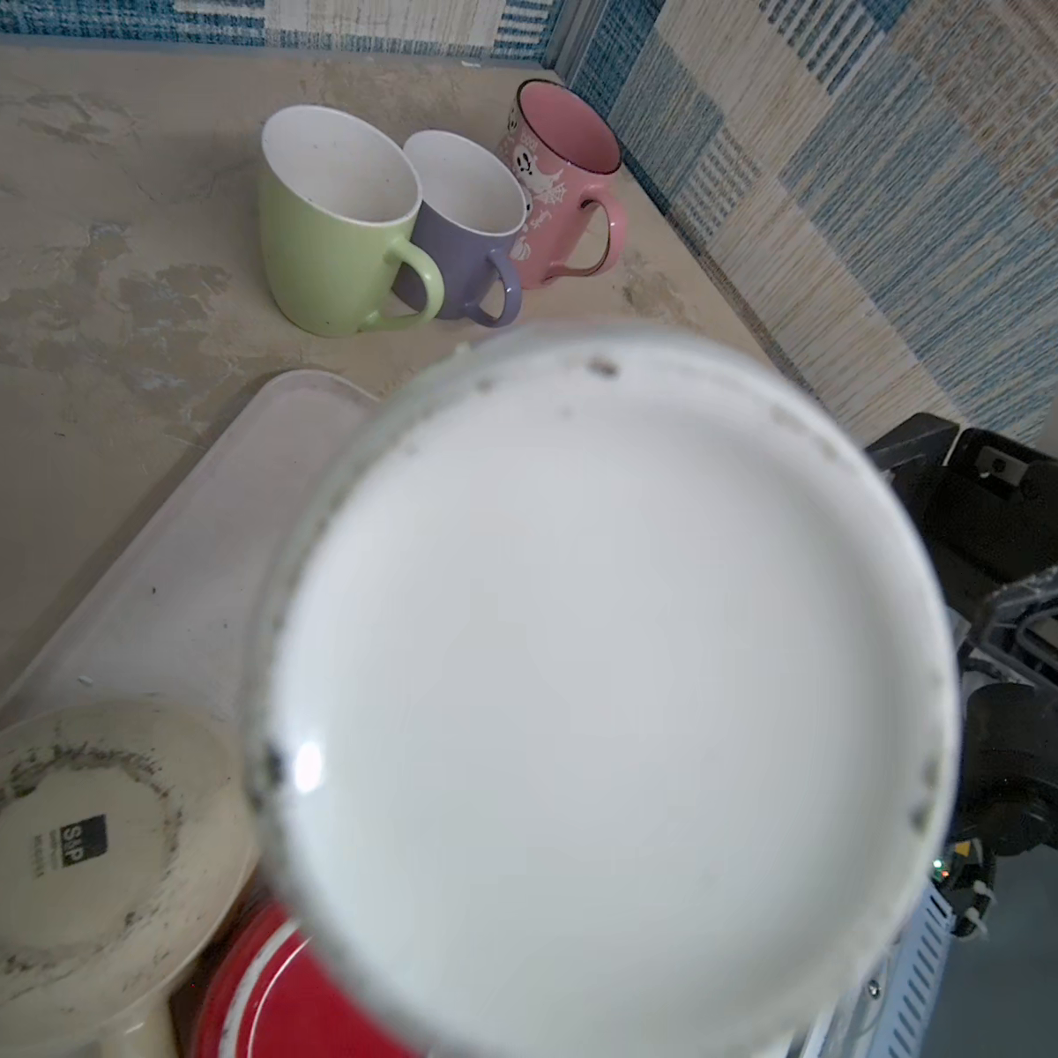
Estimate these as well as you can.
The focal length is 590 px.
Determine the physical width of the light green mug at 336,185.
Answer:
~8.7 cm
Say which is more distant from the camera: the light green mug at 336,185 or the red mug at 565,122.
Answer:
the red mug
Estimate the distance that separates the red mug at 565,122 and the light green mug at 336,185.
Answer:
~19.3 cm
